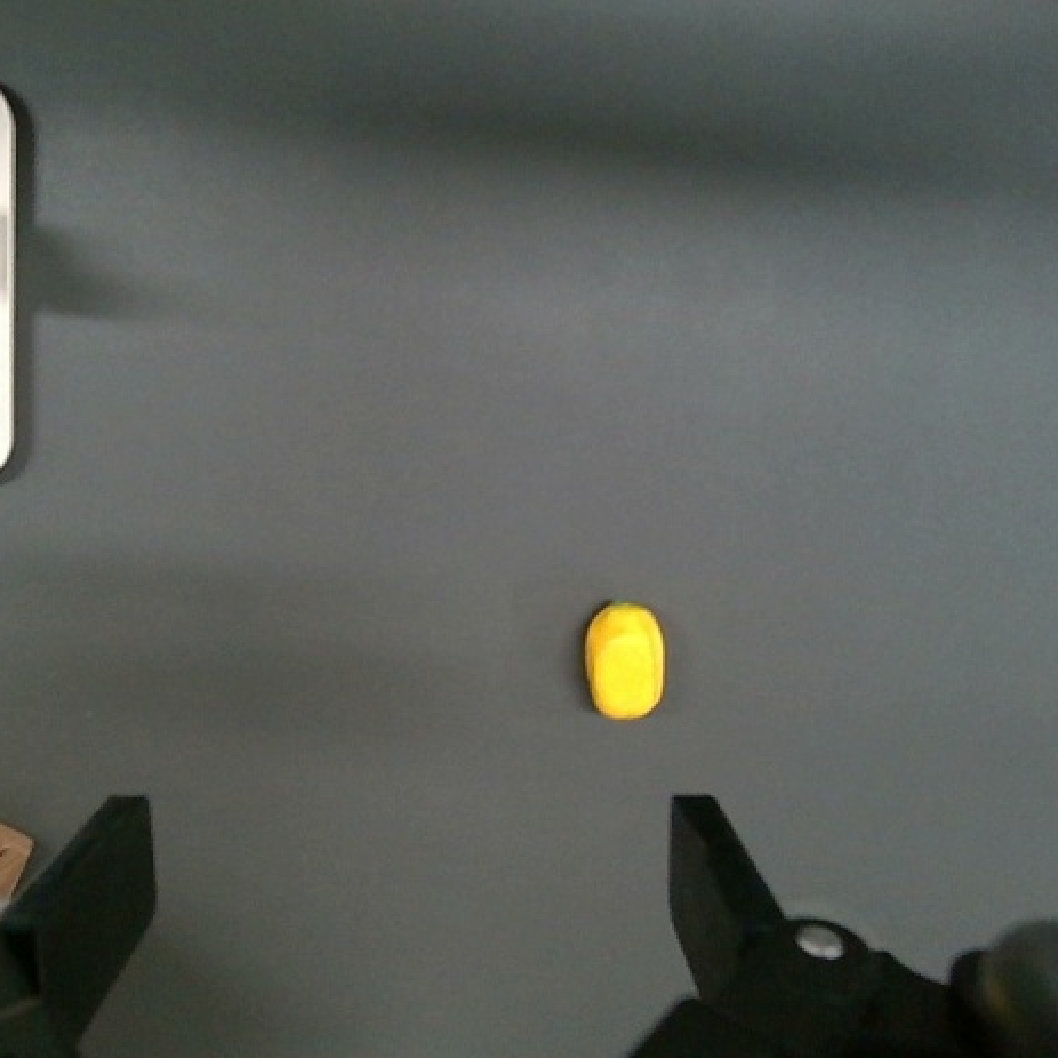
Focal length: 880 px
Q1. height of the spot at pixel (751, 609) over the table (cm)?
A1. 0.0 centimetres

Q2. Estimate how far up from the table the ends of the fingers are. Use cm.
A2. 44.7 centimetres

